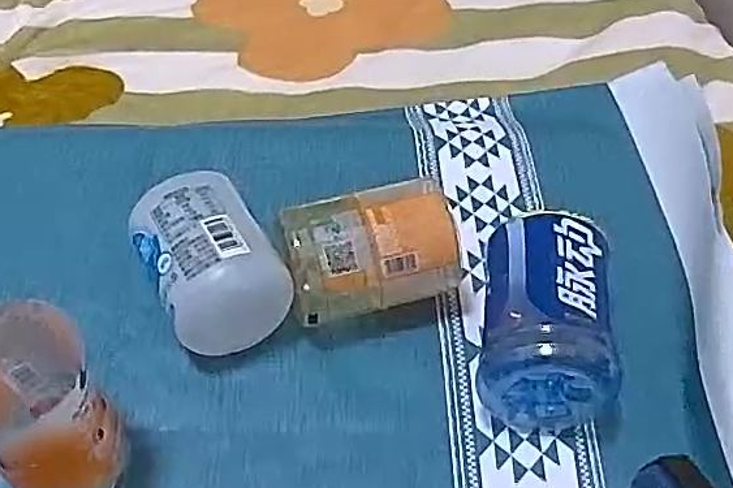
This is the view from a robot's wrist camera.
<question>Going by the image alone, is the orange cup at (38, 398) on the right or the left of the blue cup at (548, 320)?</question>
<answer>left</answer>
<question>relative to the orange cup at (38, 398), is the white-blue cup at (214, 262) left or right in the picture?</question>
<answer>right</answer>
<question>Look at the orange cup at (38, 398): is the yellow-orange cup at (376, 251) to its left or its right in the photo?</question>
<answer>right</answer>
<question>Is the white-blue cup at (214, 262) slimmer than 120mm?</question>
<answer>yes</answer>
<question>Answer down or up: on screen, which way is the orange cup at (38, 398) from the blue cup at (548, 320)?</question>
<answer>down</answer>
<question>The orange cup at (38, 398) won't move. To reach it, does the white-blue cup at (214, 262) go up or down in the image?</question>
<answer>down</answer>
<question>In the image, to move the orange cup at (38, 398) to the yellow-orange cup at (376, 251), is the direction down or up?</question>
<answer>up</answer>
